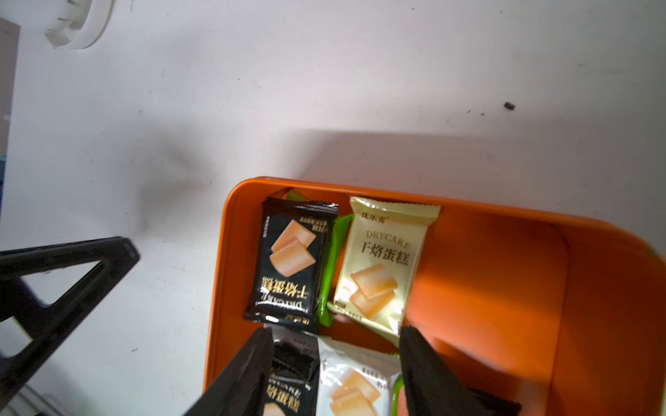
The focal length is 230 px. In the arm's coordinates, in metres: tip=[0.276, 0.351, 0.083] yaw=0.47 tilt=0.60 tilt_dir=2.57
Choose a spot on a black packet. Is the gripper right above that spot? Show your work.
Black packet: pixel (288, 392)
Where the gripper would land: (359, 300)
Offset right in the picture ~ -0.042 m
Offset up in the picture ~ -0.055 m
Picture right, in the arm's axes = (cos(yaw), sin(yaw)) = (cos(0.47), sin(0.47)) = (0.892, 0.453)
Picture up, in the arm's axes = (-sin(yaw), cos(yaw)) = (-0.453, 0.892)
Move = offset right * picture right + offset up * picture up = -0.042 * (0.892, 0.453) + (-0.055) * (-0.453, 0.892) = (-0.013, -0.068) m
Target = tip + move = (0.276, 0.351) + (-0.013, -0.068) = (0.263, 0.283) m
Length of the move = sqrt((-0.013)**2 + (-0.068)**2) = 0.069 m
Lined up (within 0.02 m)? 0.069 >= 0.02, so no
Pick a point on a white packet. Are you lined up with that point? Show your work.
White packet: pixel (355, 382)
Where the gripper would land: (359, 300)
Offset right in the picture ~ 0.000 m
Offset up in the picture ~ -0.038 m
Picture right, in the arm's axes = (cos(yaw), sin(yaw)) = (cos(0.47), sin(0.47)) = (0.892, 0.453)
Picture up, in the arm's axes = (-sin(yaw), cos(yaw)) = (-0.453, 0.892)
Move = offset right * picture right + offset up * picture up = 0.000 * (0.892, 0.453) + (-0.038) * (-0.453, 0.892) = (0.017, -0.034) m
Target = tip + move = (0.276, 0.351) + (0.017, -0.034) = (0.293, 0.317) m
Length of the move = sqrt(0.017**2 + (-0.034)**2) = 0.038 m
Lined up (within 0.02 m)? 0.038 >= 0.02, so no
